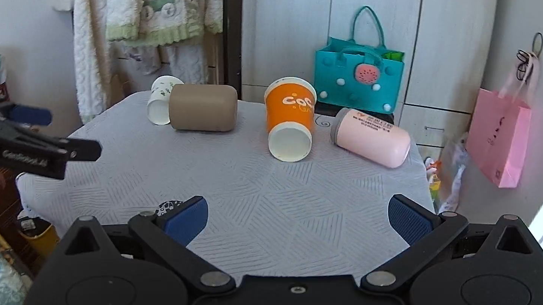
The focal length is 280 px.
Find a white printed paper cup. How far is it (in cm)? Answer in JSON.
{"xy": [162, 85], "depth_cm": 45.8}
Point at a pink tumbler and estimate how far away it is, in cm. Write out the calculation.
Location: (359, 132)
Edges: (334, 122), (408, 153)
Span in the image = √((408 - 334)² + (153 - 122)²) = 80 px
Actual span ≈ 11.6 cm
Distance = focal length · actual span / span in the image = 280 · 11.6 / 80 = 40.6 cm
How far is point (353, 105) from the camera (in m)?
0.952
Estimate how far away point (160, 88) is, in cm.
45.0
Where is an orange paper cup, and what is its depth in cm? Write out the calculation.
Location: (290, 99)
Edges: (267, 119), (313, 119)
Span in the image = 313 - 267 = 46 px
Actual span ≈ 6.7 cm
Distance = focal length · actual span / span in the image = 280 · 6.7 / 46 = 40.8 cm
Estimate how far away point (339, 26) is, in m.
1.006
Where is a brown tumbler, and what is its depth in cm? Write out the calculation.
Location: (196, 107)
Edges: (202, 130), (204, 84)
Span in the image = √((204 - 202)² + (130 - 84)²) = 46 px
Actual span ≈ 7.2 cm
Distance = focal length · actual span / span in the image = 280 · 7.2 / 46 = 43.8 cm
